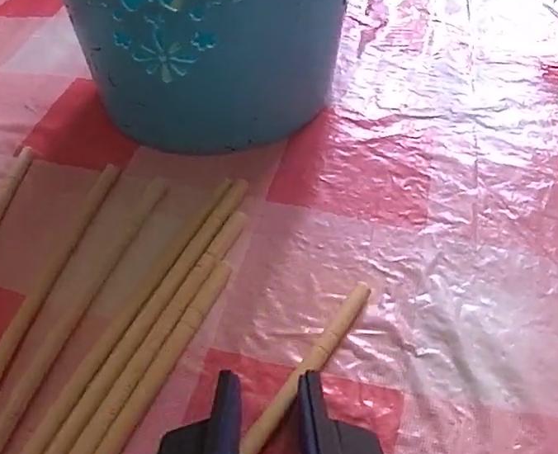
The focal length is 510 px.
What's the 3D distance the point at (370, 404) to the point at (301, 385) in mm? 24
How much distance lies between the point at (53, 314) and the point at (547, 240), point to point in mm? 166
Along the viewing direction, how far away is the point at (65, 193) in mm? 176
